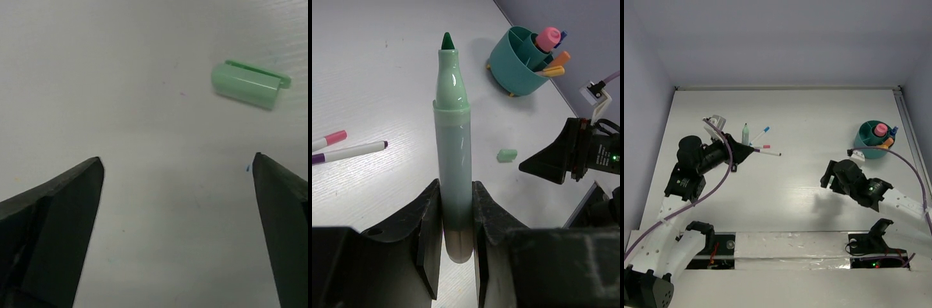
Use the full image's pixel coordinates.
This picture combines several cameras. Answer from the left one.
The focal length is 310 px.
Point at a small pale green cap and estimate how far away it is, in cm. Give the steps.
Pixel: (247, 84)
Edges: (211, 74), (278, 93)
Apparent span = sqrt((278 - 211)**2 + (93 - 74)**2) = 70 px
Actual span ~ 4.2 cm
Depth = focal length * actual span / apparent span = 310 * 4.2 / 70 = 18.6 cm
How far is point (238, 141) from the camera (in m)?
0.20
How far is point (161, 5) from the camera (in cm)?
20.7
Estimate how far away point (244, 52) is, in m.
0.19
